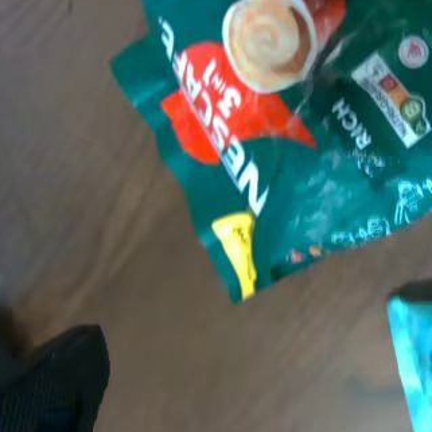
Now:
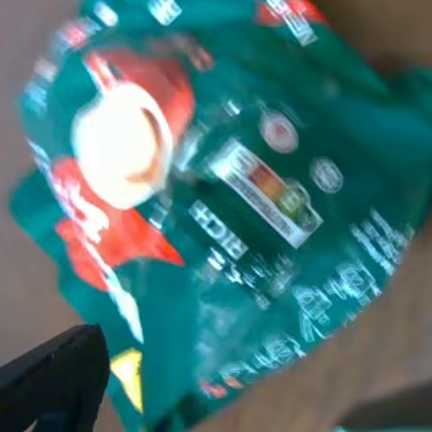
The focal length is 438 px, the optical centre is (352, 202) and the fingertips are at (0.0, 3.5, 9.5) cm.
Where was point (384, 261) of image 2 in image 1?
out of view
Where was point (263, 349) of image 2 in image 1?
[364, 223]
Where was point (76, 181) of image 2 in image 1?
[212, 61]
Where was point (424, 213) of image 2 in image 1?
out of view
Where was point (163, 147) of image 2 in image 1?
[310, 46]
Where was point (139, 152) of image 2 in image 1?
[284, 47]
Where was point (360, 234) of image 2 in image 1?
out of view
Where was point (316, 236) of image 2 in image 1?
[424, 140]
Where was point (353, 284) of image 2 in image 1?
out of view
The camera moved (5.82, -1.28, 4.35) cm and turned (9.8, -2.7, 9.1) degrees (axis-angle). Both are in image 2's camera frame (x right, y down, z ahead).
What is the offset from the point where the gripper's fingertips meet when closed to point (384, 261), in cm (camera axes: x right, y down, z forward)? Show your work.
Same point in image 1: out of view, so can't triangulate
Depth: about 17.6 cm
Right of the camera = (x - centre x) * depth / focal length = (384 - 352) * 17.6 / 438 = 1.3 cm
Down from the camera = (y - centre y) * depth / focal length = (261 - 202) * 17.6 / 438 = 2.4 cm
From the fingertips = (right, down, depth) - fingertips = (1.3, 2.4, 17.6) - (0.0, 3.5, 9.5) = (1.3, -1.1, 8.1) cm
Between the fingers? no
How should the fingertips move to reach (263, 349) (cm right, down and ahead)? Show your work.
Same point in image 1: (364, 223)
Lens distortion: small
Without the rotation = (364, 223) rotated by (-9.8, 2.7, -9.1) degrees = (394, 295)
Disparity in x = 394 - 263 = 131 px
Pixels from centre = 394 - 352 = 42 px
Depth = (focal length * move right - pixels from centre * move ahead) / disparity = (438 * 5.82 - 42 * 4.35) / 131 = (2549.16 - 182.7) / 131 = 2366.46 / 131 = 18.1 cm
Right of the camera = (x - centre x) * depth / focal length = (263 - 352) * 18.1 / 438 = -3.7 cm
Down from the camera = (y - centre y) * depth / focal length = (349 - 202) * 18.1 / 438 = 6.1 cm
From the fingertips = (right, down, depth) - fingertips = (-3.7, 6.1, 18.1) - (0.0, 3.5, 9.5) = (-3.7, 2.6, 8.6) cm
Between the fingers? no
